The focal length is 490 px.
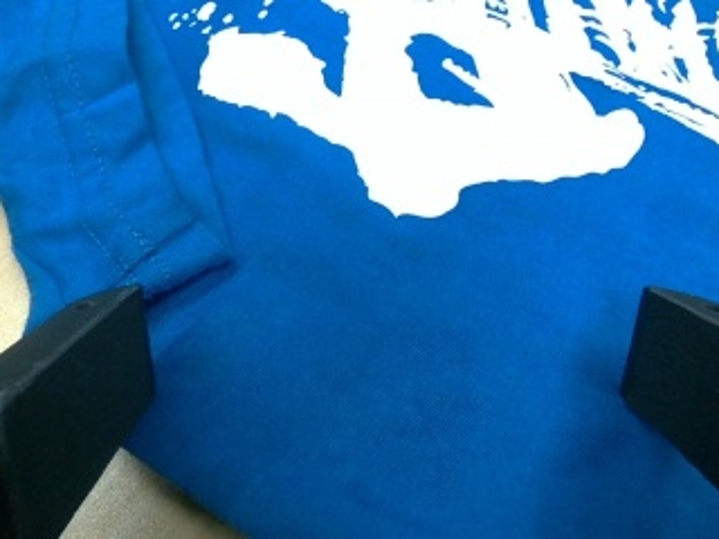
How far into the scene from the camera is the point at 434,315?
0.092 meters

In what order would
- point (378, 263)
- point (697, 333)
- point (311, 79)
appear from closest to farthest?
point (697, 333)
point (378, 263)
point (311, 79)

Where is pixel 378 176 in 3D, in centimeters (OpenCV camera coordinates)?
(0.4, -2.0, 10.5)

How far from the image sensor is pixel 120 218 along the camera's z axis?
0.305 feet

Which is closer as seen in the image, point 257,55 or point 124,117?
point 124,117

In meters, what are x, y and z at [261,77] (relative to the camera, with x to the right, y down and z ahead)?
(-0.025, -0.049, 0.123)

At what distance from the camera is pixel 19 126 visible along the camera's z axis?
0.341 ft

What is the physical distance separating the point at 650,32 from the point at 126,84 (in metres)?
0.139

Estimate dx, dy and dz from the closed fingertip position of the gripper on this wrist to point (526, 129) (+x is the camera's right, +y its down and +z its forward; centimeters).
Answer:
(3.3, -4.0, 0.0)

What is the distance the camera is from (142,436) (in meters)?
0.080

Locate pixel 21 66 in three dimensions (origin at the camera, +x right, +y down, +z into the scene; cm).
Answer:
(-7.6, -4.6, 10.6)

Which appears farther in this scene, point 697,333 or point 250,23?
point 250,23

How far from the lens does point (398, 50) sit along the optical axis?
13.4 centimetres

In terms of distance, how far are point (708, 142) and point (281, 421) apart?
0.111 metres

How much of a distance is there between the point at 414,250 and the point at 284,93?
5.8cm

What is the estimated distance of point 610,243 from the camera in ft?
0.329

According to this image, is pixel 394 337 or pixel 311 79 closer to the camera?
pixel 394 337

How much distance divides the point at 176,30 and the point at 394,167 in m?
0.079

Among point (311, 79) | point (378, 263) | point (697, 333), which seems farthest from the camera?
point (311, 79)

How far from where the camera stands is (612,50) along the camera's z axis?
0.444ft

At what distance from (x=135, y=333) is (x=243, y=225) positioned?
32 mm

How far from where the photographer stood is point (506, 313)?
0.092 m

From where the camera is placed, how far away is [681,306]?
7.4 cm

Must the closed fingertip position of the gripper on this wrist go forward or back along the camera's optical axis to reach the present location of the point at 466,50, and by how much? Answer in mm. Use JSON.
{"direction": "forward", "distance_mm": 21}

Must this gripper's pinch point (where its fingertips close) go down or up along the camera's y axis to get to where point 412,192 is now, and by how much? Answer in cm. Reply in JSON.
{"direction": "up", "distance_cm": 2.4}

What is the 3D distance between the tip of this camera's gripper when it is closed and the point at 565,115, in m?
0.061

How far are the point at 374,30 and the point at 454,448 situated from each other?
113 millimetres
